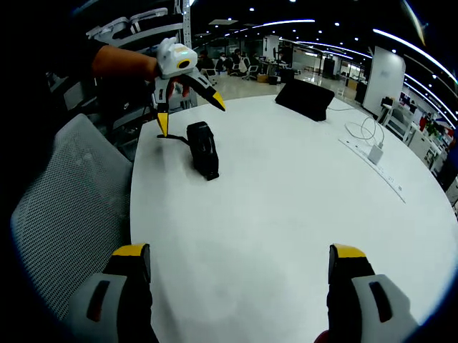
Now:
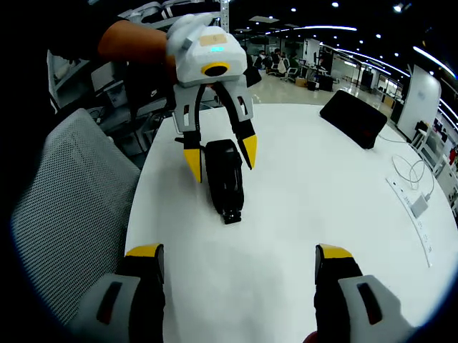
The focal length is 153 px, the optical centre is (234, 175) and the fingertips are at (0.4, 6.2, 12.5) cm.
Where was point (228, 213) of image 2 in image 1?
[208, 172]
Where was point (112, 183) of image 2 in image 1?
[109, 178]
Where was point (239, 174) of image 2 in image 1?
[212, 142]
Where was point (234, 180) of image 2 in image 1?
[209, 145]
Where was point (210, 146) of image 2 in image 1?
[189, 127]
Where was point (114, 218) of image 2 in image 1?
[112, 211]
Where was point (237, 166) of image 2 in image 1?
[210, 135]
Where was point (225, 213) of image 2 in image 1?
[206, 173]
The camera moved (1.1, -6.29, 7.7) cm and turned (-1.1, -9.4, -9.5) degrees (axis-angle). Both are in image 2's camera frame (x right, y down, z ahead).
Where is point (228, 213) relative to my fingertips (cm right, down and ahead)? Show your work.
Same point in image 1: (208, 172)
Lens distortion: small
With the camera's turn undone = (208, 172) rotated by (1.1, 9.4, 9.5) degrees = (234, 167)
Parallax in y = 167 - 213 = -46 px
Pixels from centre = 167 - 175 = -8 px
Depth = (focal length * move down - pixels from centre * move ahead) / parallax = (153 * (-6.29) - (-8) * 7.7) / (-46) = (-962.37 - (-61.6)) / (-46) = -900.77 / (-46) = 19.6 cm
Right of the camera = (x - centre x) * depth / focal length = (228 - 234) * 19.6 / 153 = -0.8 cm
Down from the camera = (y - centre y) * depth / focal length = (213 - 175) * 19.6 / 153 = 4.9 cm
From the fingertips = (right, down, depth) - fingertips = (-0.8, 4.9, 19.6) - (0.4, 6.2, 12.5) = (-1.2, -1.3, 7.1) cm
Between the fingers? no
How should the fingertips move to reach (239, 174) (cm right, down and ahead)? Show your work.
Same point in image 1: (212, 142)
Lens distortion: small
With the camera's turn undone = (212, 142) rotated by (1.1, 9.4, 9.5) degrees = (243, 138)
Parallax in y = 138 - 174 = -36 px
Pixels from centre = 138 - 175 = -37 px
Depth = (focal length * move down - pixels from centre * move ahead) / parallax = (153 * (-6.29) - (-37) * 7.7) / (-36) = (-962.37 - (-284.9)) / (-36) = -677.47 / (-36) = 18.8 cm
Right of the camera = (x - centre x) * depth / focal length = (239 - 234) * 18.8 / 153 = 0.6 cm
Down from the camera = (y - centre y) * depth / focal length = (174 - 175) * 18.8 / 153 = -0.1 cm
From the fingertips = (right, down, depth) - fingertips = (0.6, -0.1, 18.8) - (0.4, 6.2, 12.5) = (0.2, -6.3, 6.3) cm
Between the fingers? no
